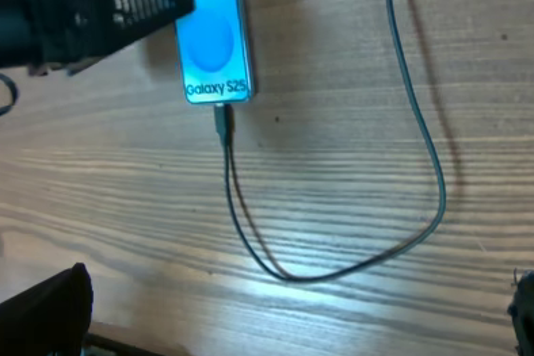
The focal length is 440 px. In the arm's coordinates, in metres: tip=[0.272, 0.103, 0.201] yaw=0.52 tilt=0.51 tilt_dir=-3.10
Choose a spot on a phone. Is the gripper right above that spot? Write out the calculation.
Phone: at (210, 3)
Where the gripper would land: (454, 128)
Error right in the picture ≈ -0.185 m
Error up in the picture ≈ 0.083 m
Picture right, in the arm's axes = (cos(yaw), sin(yaw)) = (cos(0.52), sin(0.52)) = (0.868, 0.497)
Picture up, in the arm's axes = (-sin(yaw), cos(yaw)) = (-0.497, 0.868)
Move = error right * picture right + error up * picture up = -0.185 * (0.868, 0.497) + 0.083 * (-0.497, 0.868) = (-0.202, -0.020) m
New position = tip + move = (0.272, 0.103) + (-0.202, -0.020) = (0.070, 0.083) m
Distance to move = sqrt((-0.202)^2 + (-0.020)^2) = 0.203 m
Lined up (within 0.02 m)? 0.203 >= 0.02, so no
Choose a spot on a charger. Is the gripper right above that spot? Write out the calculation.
Charger: at (437, 175)
Where the gripper would land: (454, 128)
Error right in the picture ≈ -0.008 m
Error up in the picture ≈ -0.032 m
Picture right, in the arm's axes = (cos(yaw), sin(yaw)) = (cos(0.52), sin(0.52)) = (0.868, 0.497)
Picture up, in the arm's axes = (-sin(yaw), cos(yaw)) = (-0.497, 0.868)
Move = error right * picture right + error up * picture up = -0.008 * (0.868, 0.497) + (-0.032) * (-0.497, 0.868) = (0.009, -0.032) m
New position = tip + move = (0.272, 0.103) + (0.009, -0.032) = (0.281, 0.071) m
Distance to move = sqrt(0.009^2 + (-0.032)^2) = 0.033 m
Lined up (within 0.02 m)? 0.033 >= 0.02, so no
